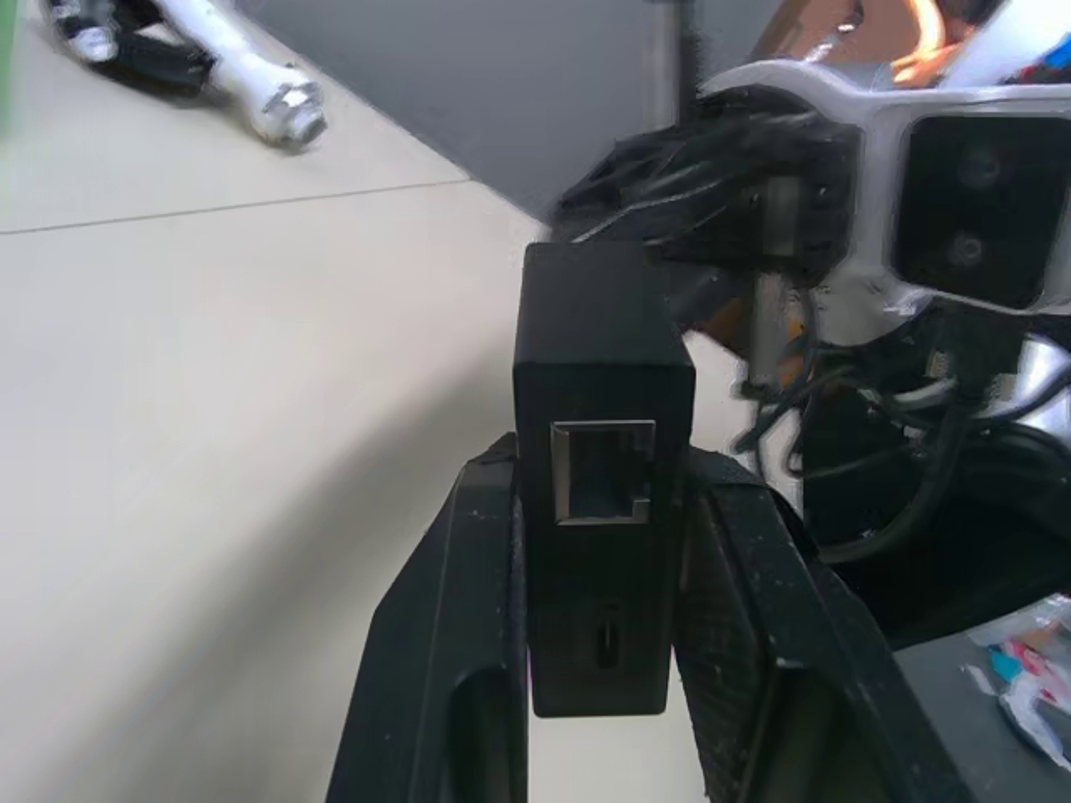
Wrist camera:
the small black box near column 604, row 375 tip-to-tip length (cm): 6.9
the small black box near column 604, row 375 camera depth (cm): 7.4
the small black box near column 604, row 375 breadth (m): 0.018
